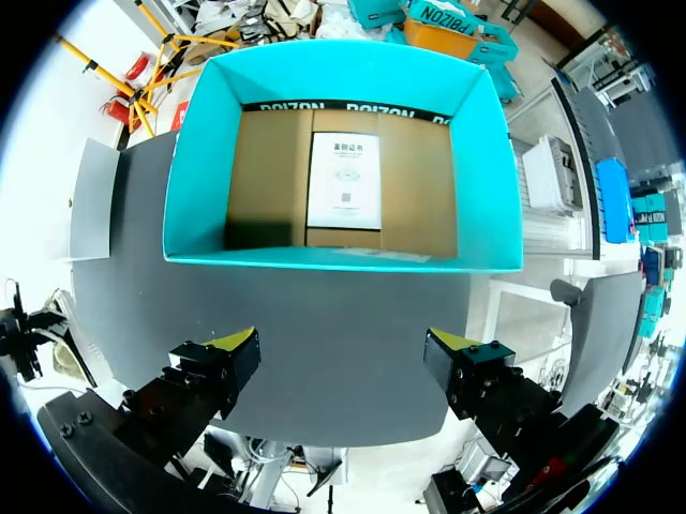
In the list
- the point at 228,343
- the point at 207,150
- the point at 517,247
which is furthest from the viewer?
the point at 207,150

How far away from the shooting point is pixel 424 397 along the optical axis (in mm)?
355

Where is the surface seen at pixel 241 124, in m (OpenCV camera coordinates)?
(-0.187, -0.237, 0.335)

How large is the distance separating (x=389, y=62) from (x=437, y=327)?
0.42m

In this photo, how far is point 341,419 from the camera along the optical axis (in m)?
0.35

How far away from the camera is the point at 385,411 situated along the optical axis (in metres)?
0.35

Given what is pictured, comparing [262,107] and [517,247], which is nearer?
[517,247]

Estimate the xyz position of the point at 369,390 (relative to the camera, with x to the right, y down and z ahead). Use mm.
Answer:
(45, 245, 353)

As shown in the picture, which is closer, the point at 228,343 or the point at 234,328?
the point at 228,343

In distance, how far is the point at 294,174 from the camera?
342mm

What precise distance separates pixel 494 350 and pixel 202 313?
428 mm

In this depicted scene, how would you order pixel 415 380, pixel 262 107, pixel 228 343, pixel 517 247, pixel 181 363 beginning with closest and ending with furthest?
pixel 181 363 → pixel 228 343 → pixel 517 247 → pixel 262 107 → pixel 415 380

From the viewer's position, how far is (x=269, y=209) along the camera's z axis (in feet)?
1.12

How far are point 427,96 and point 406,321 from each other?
371 mm

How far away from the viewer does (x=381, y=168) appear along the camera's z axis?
0.34m

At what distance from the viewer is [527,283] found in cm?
100.8

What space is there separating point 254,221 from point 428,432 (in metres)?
0.55

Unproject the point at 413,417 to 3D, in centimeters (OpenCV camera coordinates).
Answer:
(14.0, 33.2, 35.6)

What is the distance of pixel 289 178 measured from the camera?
34.2 cm

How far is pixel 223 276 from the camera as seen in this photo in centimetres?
34.6

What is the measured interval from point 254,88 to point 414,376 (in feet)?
1.85

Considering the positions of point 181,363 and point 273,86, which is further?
point 273,86

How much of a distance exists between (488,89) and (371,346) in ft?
1.44
